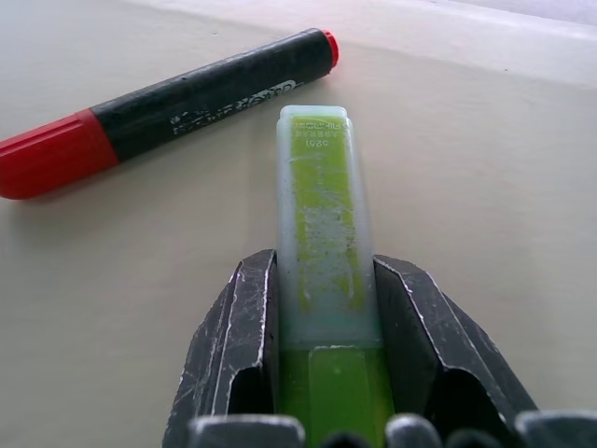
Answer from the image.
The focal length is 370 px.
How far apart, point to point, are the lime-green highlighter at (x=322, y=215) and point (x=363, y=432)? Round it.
2 in
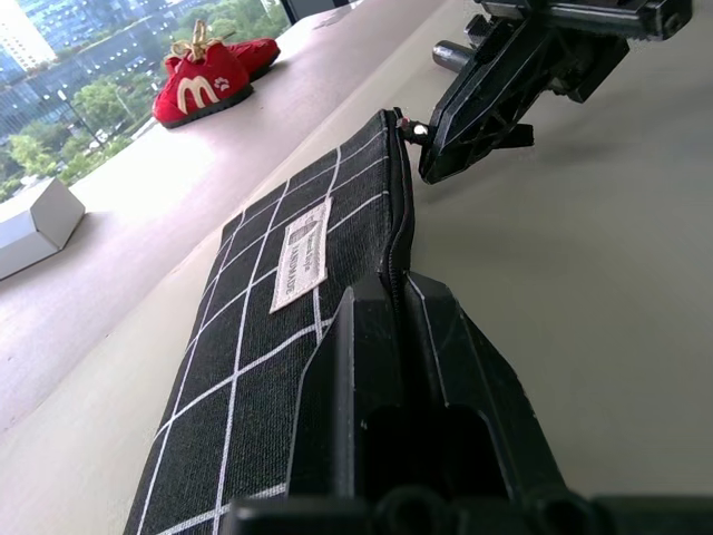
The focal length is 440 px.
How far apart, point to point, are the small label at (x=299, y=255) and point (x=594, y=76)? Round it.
5 in
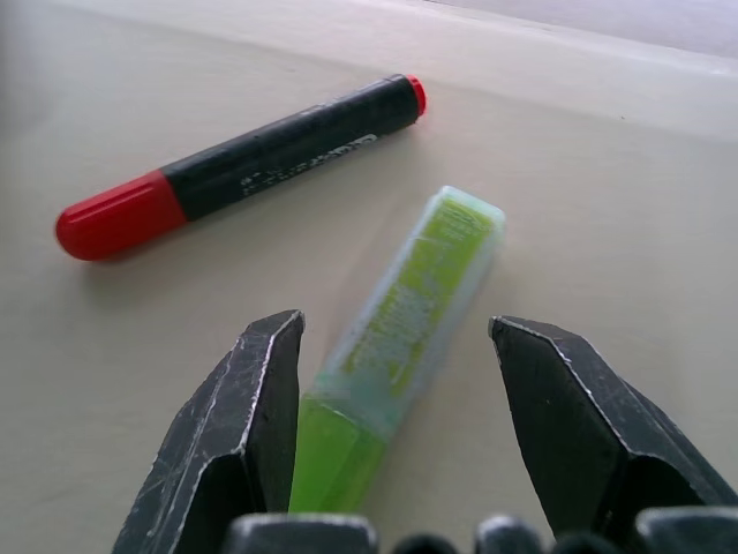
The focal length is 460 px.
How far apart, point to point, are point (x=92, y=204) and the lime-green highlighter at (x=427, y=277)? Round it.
4 in
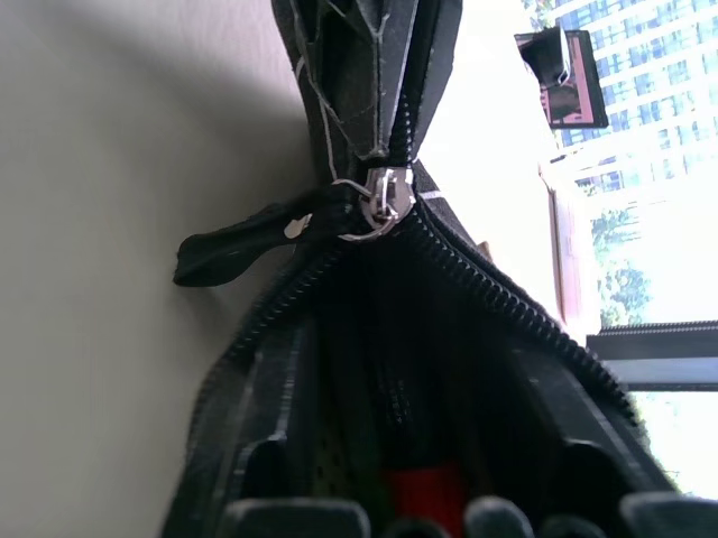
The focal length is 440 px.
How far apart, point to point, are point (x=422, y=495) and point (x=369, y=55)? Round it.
3 in
